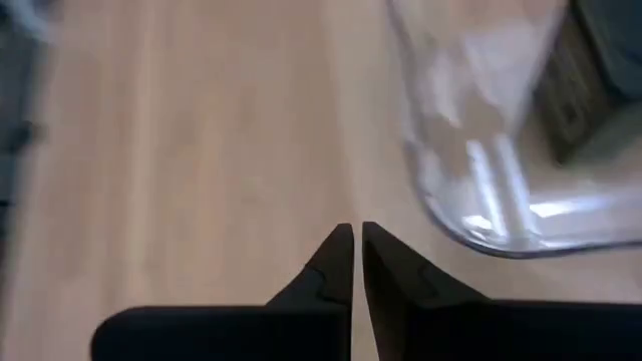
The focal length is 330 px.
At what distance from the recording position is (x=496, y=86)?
226 millimetres

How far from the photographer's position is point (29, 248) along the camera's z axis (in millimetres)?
384

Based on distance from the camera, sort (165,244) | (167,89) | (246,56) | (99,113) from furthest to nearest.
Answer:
(99,113) → (167,89) → (246,56) → (165,244)

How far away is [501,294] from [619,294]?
0.056 m

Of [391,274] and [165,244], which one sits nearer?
[391,274]

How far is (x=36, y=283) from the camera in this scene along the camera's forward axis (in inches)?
14.19

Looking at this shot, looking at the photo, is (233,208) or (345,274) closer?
(345,274)

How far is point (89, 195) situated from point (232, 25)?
9.90 inches

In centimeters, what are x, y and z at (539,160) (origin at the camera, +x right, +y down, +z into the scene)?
(13.6, -1.3, 20.3)

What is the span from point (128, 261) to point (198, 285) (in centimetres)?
9.2

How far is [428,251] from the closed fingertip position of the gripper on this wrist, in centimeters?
12.3

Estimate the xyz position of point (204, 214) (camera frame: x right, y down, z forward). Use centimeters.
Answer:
(-10.8, 2.9, 29.5)

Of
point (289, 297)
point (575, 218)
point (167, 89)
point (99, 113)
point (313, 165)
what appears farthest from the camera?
point (99, 113)

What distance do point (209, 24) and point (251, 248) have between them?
267 millimetres

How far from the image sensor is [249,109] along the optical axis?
0.309 metres

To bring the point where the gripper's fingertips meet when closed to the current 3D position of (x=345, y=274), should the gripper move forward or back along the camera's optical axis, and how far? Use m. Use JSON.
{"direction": "back", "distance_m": 0.039}

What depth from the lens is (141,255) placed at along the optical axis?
12.25 inches

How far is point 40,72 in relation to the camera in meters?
0.501

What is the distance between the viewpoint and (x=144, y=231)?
1.044 feet

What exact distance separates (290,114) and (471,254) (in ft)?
0.600

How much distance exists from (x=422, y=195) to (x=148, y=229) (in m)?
0.260

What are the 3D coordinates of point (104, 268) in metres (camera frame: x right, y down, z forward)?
(-0.221, 0.087, 0.326)

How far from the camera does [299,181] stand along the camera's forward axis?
266 millimetres

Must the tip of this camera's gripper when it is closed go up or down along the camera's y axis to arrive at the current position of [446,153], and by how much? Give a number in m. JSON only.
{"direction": "up", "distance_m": 0.038}

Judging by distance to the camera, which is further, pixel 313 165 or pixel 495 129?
pixel 313 165

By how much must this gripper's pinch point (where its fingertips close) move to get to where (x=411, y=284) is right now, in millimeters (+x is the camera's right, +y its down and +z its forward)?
(8, 2, -43)

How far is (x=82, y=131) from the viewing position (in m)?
0.410
